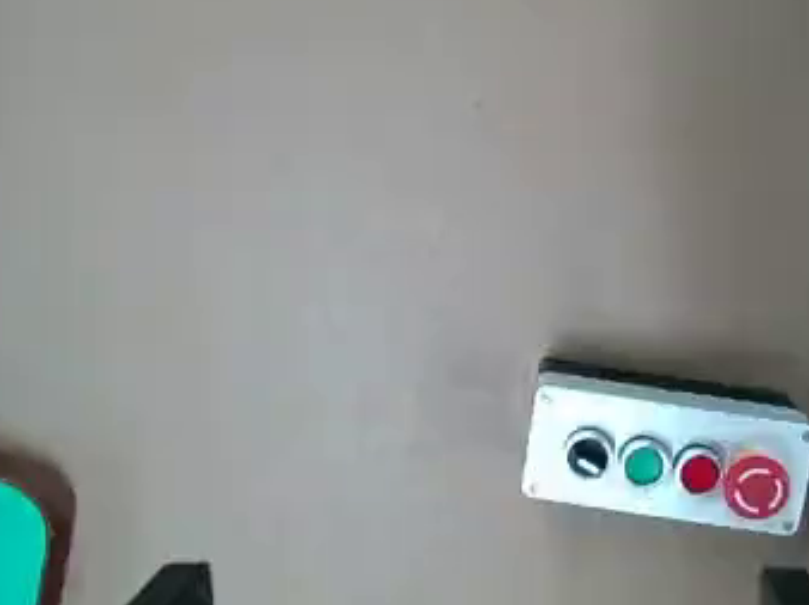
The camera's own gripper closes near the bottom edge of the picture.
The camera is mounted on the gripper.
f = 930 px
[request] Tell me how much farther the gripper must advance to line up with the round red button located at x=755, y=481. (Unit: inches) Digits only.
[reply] 14.6
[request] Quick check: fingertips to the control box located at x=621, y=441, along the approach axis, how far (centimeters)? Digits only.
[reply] 38.9
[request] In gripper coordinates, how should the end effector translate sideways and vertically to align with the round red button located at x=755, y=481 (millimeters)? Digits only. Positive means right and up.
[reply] [125, -113]
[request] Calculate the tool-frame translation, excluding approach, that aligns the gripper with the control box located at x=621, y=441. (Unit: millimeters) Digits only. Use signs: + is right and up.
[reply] [48, -94]
